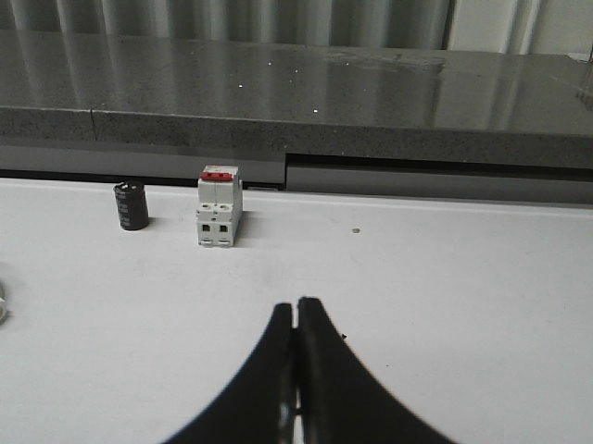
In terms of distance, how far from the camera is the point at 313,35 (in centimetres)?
100.6

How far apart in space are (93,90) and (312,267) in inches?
15.36

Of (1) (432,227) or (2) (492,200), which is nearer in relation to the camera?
(1) (432,227)

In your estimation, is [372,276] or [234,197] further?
[234,197]

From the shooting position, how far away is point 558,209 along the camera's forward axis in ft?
1.85

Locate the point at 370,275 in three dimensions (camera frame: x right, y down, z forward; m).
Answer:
(0.073, 0.061, 0.434)

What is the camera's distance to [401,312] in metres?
0.39

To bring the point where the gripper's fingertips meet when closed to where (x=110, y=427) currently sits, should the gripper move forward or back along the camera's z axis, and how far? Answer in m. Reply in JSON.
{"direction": "forward", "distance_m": 0.170}

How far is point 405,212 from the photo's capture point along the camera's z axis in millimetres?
546

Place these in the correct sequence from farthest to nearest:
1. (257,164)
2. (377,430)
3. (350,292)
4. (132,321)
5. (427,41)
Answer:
(427,41) > (257,164) > (350,292) > (132,321) > (377,430)

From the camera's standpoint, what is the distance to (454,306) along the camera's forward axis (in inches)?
15.67

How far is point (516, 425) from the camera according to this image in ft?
0.97

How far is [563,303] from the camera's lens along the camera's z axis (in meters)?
0.41

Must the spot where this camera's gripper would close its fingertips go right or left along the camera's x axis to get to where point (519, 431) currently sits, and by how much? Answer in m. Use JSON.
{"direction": "right", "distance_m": 0.140}

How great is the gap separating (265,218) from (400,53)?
0.61 meters

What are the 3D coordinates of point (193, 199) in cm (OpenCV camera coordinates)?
(-12.3, -1.5, 55.8)

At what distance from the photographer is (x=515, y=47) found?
101.8 cm

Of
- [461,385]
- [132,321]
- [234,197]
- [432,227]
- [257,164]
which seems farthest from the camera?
[257,164]

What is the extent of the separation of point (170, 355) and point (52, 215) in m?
0.27

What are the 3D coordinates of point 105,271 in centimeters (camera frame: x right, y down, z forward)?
(-17.5, 5.6, 42.7)

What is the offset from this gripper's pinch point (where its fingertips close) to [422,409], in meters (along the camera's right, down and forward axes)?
(0.082, 0.099, 0.188)

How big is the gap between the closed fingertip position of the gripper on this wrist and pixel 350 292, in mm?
300

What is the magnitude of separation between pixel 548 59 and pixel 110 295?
3.168ft

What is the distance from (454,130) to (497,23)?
2.065ft

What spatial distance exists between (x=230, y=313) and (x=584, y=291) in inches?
12.68

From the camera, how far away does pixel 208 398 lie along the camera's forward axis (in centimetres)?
30.7

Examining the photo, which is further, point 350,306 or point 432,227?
point 432,227
